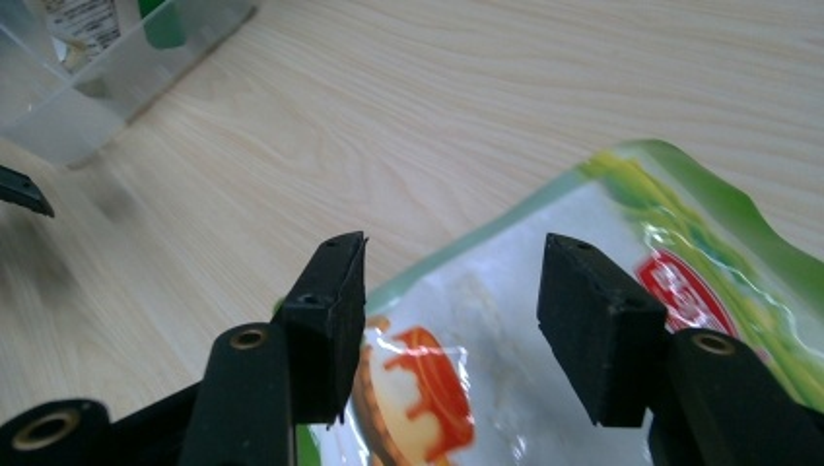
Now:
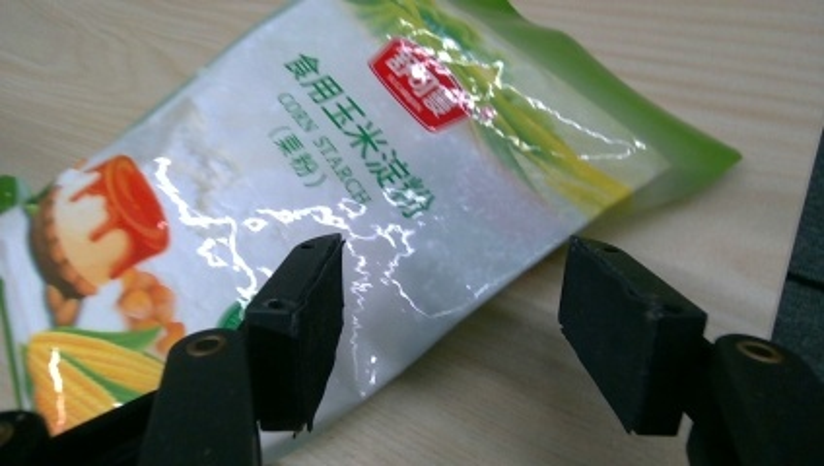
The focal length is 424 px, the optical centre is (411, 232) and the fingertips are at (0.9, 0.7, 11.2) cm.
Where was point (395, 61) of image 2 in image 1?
[661, 274]
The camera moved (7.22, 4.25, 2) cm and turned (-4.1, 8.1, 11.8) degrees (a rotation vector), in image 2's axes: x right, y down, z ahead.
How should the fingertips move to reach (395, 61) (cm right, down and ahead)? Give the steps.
In image 1: (661, 274)
Lens distortion: small
With the camera's turn undone = (661, 274) rotated by (4.1, -8.1, -11.8) degrees = (586, 199)
Shift in x = 586 - 395 = 191 px
Pixels from centre = 586 - 411 = 175 px
Depth = (focal length × move right - pixels from centre × move ahead) / shift = (424 × 7.22 - 175 × 2) / 191 = (3061.28 - 350) / 191 = 2711.28 / 191 = 14.2 cm
Right of the camera = (x - centre x) × depth / focal length = (395 - 411) × 14.2 / 424 = -0.5 cm
Down from the camera = (y - centre y) × depth / focal length = (61 - 232) × 14.2 / 424 = -5.7 cm
Offset = (right, down, depth) - fingertips = (-0.5, -5.7, 14.2) - (0.9, 0.7, 11.2) = (-1.4, -6.4, 3.0) cm
If I closed now, would that point be between the fingertips? no
